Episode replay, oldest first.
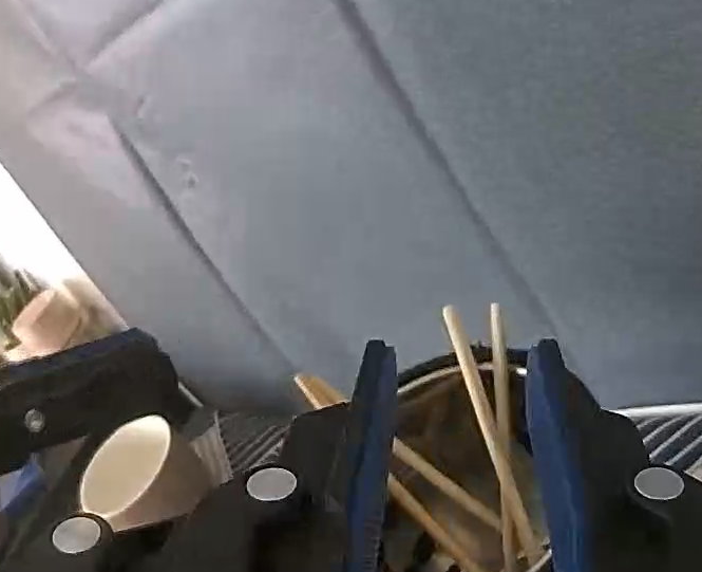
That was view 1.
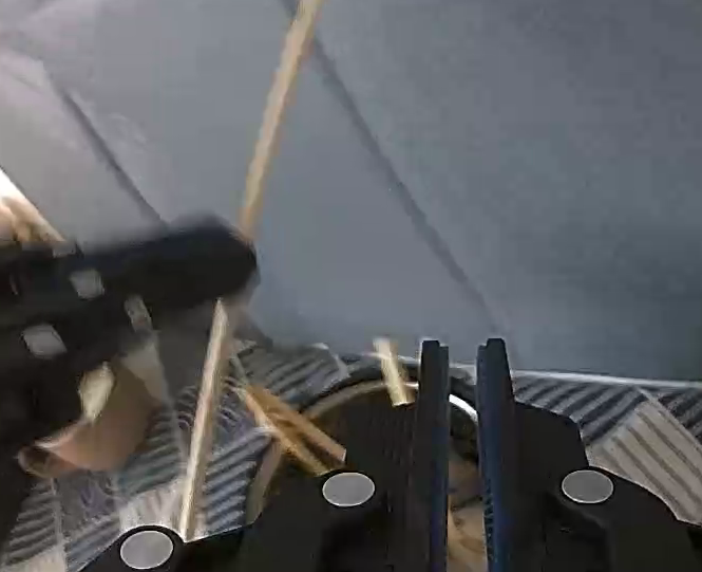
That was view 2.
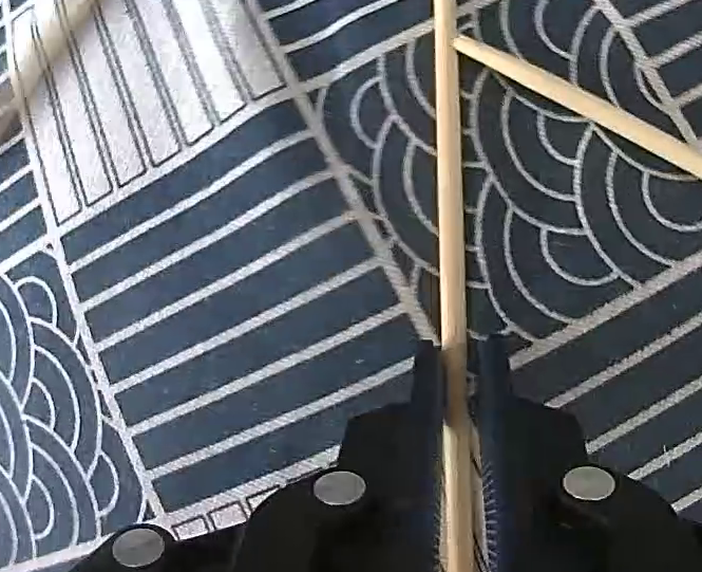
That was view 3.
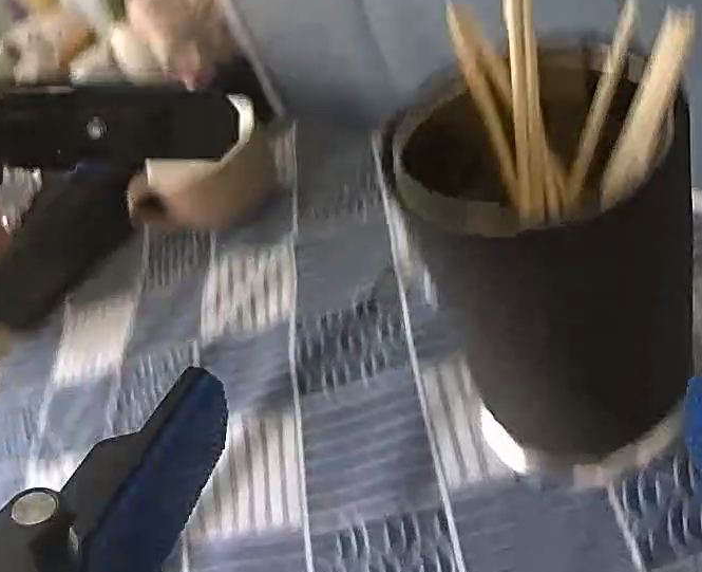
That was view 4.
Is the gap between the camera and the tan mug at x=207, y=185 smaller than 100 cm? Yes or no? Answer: yes
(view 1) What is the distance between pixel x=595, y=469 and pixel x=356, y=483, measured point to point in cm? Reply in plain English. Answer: Estimated: 3.3 cm.
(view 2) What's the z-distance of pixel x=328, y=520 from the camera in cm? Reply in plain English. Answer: I'd say 7.7 cm.
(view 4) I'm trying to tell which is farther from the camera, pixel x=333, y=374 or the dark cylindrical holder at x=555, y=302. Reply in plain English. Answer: That would be pixel x=333, y=374.
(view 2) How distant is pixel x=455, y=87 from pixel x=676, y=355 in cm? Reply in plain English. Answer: My estimate is 19.4 cm.
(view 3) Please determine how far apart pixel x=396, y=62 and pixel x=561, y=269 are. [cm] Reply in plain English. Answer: Close to 5.7 cm.
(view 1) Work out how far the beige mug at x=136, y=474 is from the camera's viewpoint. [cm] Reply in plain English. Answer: It's about 47.8 cm away.
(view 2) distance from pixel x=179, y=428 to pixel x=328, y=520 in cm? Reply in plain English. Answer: They're about 44.6 cm apart.
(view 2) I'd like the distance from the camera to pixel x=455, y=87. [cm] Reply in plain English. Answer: It's 21.6 cm away.
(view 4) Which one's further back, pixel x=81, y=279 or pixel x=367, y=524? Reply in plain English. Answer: pixel x=81, y=279
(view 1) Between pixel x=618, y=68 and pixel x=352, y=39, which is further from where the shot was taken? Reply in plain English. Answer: Pixel x=352, y=39.
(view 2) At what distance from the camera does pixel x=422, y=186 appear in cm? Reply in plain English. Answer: Approximately 26.8 cm.
